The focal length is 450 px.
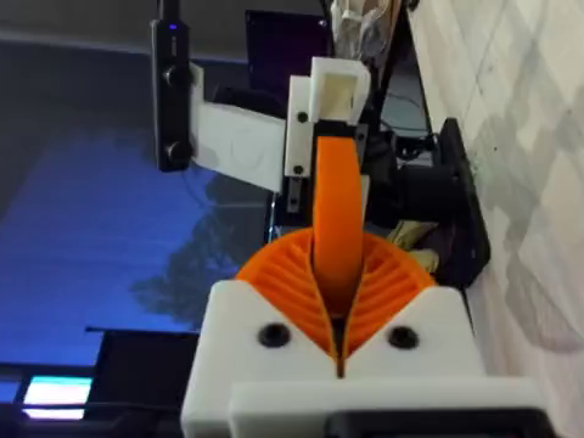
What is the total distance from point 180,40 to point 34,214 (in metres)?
2.475

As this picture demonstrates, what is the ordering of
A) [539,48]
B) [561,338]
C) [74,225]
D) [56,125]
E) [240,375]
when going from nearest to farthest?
[240,375] < [561,338] < [539,48] < [74,225] < [56,125]

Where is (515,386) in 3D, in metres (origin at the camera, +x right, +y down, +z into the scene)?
(0.056, 0.042, 0.107)

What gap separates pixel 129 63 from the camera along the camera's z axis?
299.8 centimetres

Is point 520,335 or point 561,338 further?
point 520,335

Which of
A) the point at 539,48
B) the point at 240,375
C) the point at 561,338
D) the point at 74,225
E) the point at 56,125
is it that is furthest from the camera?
the point at 56,125

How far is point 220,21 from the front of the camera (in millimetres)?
2944

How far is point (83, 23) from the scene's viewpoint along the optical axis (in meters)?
2.920

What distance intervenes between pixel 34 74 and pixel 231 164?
122.36 inches

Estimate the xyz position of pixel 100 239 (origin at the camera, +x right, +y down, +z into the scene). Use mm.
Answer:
(-999, 105, 2426)

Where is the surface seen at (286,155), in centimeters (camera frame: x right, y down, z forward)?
(-0.4, -4.8, 33.2)

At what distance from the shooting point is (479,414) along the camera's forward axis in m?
0.102

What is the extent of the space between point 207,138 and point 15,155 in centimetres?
272.3

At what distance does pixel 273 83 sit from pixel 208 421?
2.060 metres

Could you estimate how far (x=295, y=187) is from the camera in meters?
0.348

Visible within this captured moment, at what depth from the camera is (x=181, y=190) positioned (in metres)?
2.568

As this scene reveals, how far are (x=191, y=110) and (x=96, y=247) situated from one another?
2.236 metres

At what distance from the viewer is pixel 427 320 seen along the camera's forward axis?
0.141 meters

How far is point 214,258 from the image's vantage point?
2.389 meters

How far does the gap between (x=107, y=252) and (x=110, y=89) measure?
1.127 m

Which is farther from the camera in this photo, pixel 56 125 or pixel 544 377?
pixel 56 125

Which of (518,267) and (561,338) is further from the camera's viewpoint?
(518,267)

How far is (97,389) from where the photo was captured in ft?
5.718
